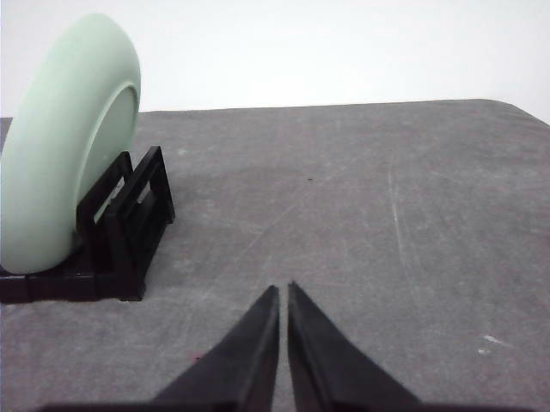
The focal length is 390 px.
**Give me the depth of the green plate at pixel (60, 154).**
221 millimetres

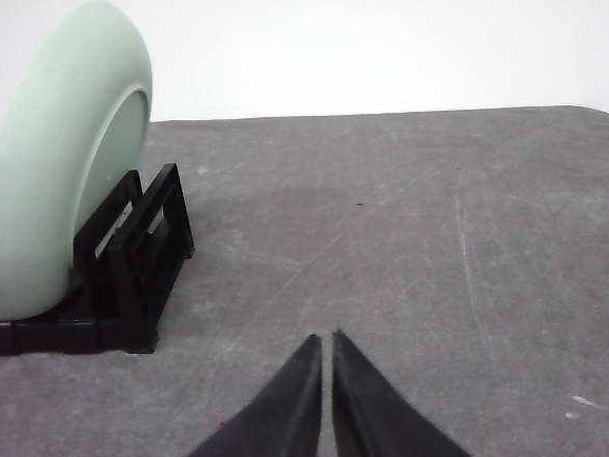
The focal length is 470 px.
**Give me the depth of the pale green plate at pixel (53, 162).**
225 millimetres

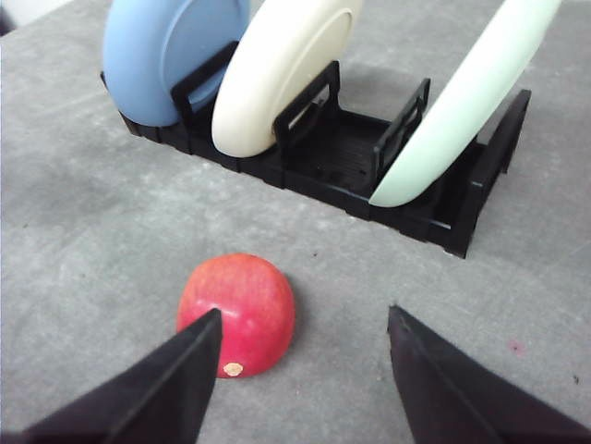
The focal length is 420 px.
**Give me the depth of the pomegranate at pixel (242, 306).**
246 millimetres

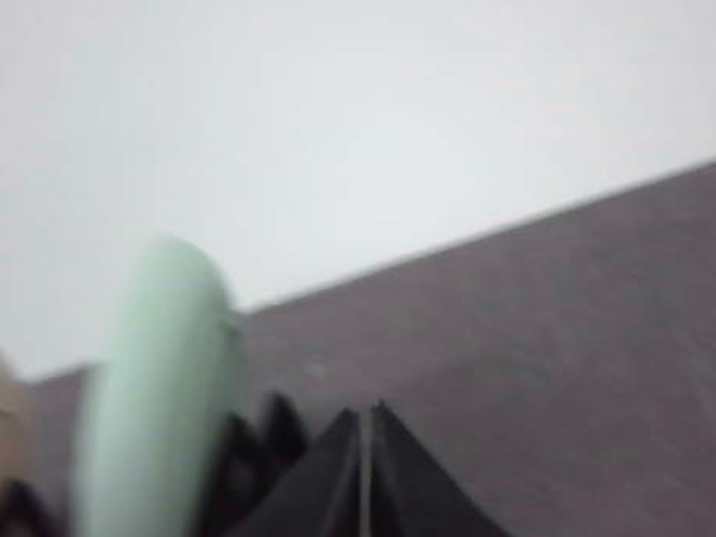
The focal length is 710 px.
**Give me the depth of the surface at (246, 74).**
677 millimetres

